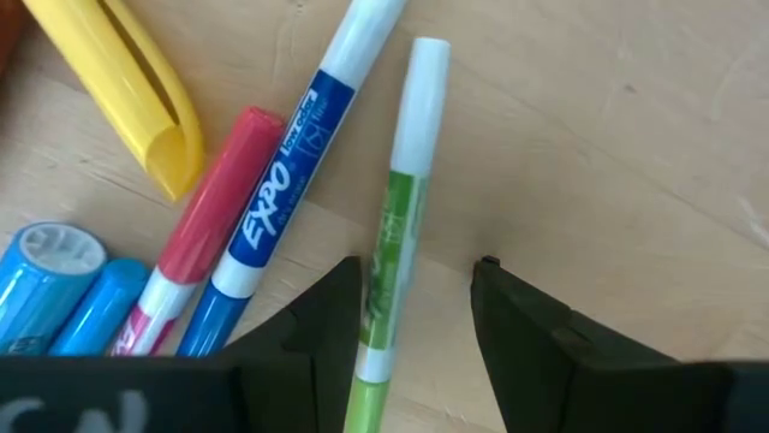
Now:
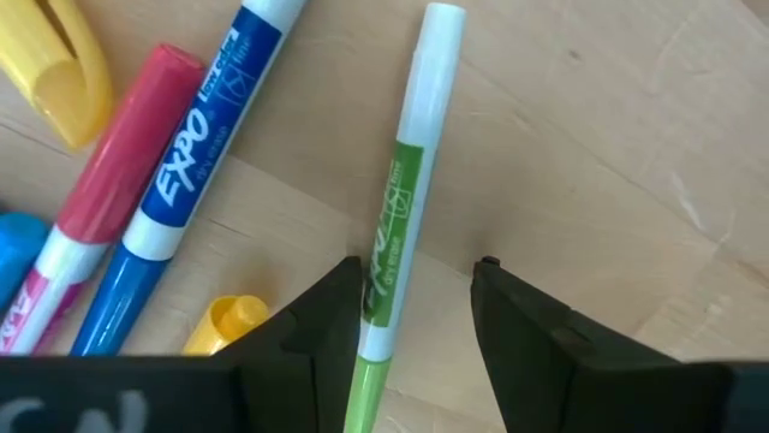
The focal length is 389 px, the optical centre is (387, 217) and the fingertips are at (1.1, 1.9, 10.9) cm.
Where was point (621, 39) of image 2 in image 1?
[679, 71]
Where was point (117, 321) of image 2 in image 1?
[205, 352]
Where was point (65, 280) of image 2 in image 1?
[162, 317]
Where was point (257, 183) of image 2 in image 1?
[330, 224]
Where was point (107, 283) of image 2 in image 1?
[197, 318]
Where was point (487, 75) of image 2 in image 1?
[543, 113]
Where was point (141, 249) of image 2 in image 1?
[227, 288]
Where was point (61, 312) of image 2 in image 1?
[158, 344]
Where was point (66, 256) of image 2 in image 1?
[164, 295]
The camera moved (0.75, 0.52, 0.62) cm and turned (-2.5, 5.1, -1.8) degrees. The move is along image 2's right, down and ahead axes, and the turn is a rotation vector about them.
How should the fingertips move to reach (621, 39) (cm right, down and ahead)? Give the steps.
In image 1: (679, 71)
Lens distortion: small
Corrected for the turn = (679, 71) rotated by (2.5, -5.1, 1.8) degrees = (637, 69)
Shift in y = 69 - 39 = 30 px
Pixels from centre = 69 - 217 = -148 px
Depth = (focal length × move down - pixels from centre × move ahead) / shift = (389 × 0.52 - (-148) × 0.62) / 30 = (202.28 - (-91.76)) / 30 = 294.04 / 30 = 9.8 cm
Right of the camera ≈ 6.0 cm
Down from the camera ≈ -4.6 cm
From the fingertips = (right, down, depth) - fingertips = (6.0, -4.6, 9.8) - (1.1, 1.9, 10.9) = (4.9, -6.5, -1.1) cm
Between the fingers? no
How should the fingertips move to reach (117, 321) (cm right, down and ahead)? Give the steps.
In image 1: (205, 352)
Lens distortion: small
Corrected for the turn = (205, 352) rotated by (2.5, -5.1, 1.8) degrees = (160, 333)
Shift in x = 160 - 117 = 43 px
Pixels from centre = 160 - 387 = -227 px
Depth = (focal length × move right - pixels from centre × move ahead) / shift = (389 × 0.75 - (-227) × 0.62) / 43 = (291.75 - (-140.74)) / 43 = 432.49 / 43 = 10.1 cm
Right of the camera = (x - centre x) × depth / focal length = (117 - 387) × 10.1 / 389 = -7.0 cm
Down from the camera = (y - centre y) × depth / focal length = (321 - 217) × 10.1 / 389 = 2.7 cm
From the fingertips = (right, down, depth) - fingertips = (-7.0, 2.7, 10.1) - (1.1, 1.9, 10.9) = (-8.1, 0.8, -0.8) cm
Between the fingers? no
